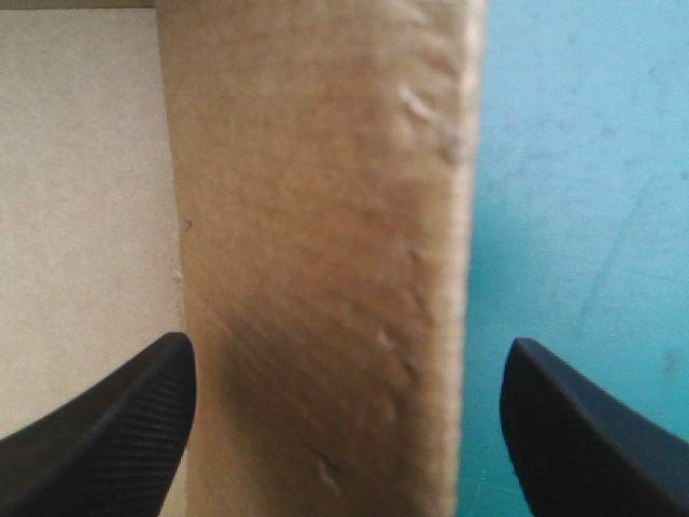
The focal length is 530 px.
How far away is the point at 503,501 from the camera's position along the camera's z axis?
180 mm

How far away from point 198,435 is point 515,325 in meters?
0.104

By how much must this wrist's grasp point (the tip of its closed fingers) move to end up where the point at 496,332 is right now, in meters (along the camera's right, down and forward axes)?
(0.047, -0.001, 0.046)

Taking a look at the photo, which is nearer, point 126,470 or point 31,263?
point 126,470

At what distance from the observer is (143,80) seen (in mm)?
158

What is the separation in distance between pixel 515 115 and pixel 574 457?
97 mm

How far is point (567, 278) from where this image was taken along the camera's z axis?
0.533 feet

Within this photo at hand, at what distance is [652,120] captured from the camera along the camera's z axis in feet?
0.496

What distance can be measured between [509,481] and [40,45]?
201 mm

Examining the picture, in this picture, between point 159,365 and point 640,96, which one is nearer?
point 159,365

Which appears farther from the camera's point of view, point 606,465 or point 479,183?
point 479,183

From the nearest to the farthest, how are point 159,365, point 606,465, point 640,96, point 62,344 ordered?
point 606,465
point 159,365
point 640,96
point 62,344

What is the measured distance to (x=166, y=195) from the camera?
165 mm

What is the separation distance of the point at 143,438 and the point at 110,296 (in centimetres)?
9.0

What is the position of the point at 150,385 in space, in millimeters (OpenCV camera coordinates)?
(-35, 27, 97)

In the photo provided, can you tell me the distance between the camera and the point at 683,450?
0.252 feet

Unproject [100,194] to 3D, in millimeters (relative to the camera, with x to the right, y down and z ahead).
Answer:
(-75, -12, 167)

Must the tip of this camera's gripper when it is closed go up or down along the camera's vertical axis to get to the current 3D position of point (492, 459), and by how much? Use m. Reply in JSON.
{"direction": "down", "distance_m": 0.042}

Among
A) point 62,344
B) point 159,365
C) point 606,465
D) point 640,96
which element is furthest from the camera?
point 62,344

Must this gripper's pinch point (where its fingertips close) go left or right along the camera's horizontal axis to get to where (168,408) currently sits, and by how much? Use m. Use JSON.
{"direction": "left", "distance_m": 0.036}

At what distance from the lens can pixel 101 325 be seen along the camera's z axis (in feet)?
0.581

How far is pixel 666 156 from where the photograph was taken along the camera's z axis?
0.502 ft

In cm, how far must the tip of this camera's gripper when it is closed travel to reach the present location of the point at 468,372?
6.4

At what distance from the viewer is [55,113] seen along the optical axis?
0.532ft

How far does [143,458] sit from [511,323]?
4.50 inches

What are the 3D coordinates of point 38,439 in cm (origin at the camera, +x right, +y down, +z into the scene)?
(-4.3, 2.9, 7.6)

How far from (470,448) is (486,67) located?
12.1 centimetres
